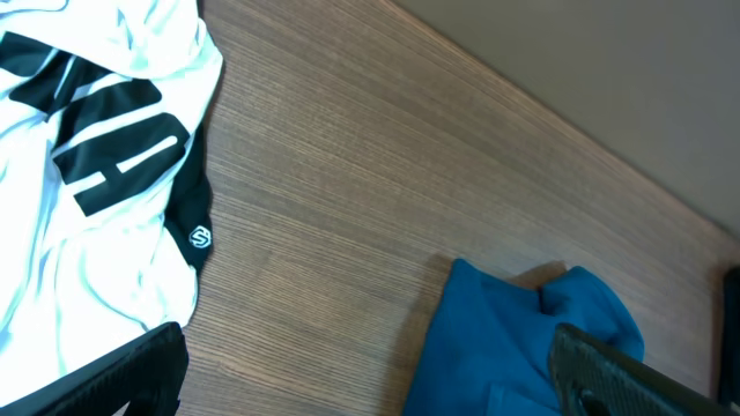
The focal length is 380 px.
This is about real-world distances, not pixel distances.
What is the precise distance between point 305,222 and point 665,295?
48.1 centimetres

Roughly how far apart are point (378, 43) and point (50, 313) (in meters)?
0.342

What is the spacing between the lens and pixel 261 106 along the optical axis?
1.064 feet

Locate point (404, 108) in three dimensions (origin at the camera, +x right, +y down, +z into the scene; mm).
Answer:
(33, -101, 375)

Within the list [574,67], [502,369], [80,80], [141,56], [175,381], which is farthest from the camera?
[574,67]

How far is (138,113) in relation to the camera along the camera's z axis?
0.868 feet

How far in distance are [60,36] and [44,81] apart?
0.031 metres

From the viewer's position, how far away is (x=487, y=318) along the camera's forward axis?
1.165ft

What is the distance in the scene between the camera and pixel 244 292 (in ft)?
0.989

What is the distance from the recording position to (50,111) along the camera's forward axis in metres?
0.236

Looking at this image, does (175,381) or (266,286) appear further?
(266,286)

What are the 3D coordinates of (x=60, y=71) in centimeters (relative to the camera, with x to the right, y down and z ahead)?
(-20.3, -9.0, 24.3)

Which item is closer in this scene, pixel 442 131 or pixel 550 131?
pixel 442 131

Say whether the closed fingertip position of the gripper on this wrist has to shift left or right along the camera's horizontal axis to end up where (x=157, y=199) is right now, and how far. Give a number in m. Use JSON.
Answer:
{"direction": "left", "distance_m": 0.150}

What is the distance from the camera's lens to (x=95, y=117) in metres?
0.249

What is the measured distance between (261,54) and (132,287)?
0.215 metres

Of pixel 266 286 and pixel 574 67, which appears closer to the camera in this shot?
pixel 266 286

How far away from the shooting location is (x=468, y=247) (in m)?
0.383

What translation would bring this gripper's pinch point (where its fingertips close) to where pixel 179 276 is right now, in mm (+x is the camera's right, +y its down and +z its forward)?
(-140, 16, 180)

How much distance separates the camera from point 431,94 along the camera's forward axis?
389 mm

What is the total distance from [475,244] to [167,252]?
11.06 inches

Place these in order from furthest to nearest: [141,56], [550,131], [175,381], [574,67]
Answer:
[550,131]
[574,67]
[141,56]
[175,381]

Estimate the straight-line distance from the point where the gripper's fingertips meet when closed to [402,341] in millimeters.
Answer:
267

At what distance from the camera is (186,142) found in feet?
0.924

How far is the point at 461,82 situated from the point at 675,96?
202 mm

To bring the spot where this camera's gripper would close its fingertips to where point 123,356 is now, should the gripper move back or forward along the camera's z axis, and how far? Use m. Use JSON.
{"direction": "back", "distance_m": 0.022}

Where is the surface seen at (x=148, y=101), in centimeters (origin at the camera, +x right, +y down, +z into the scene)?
(-16.2, -7.9, 27.0)
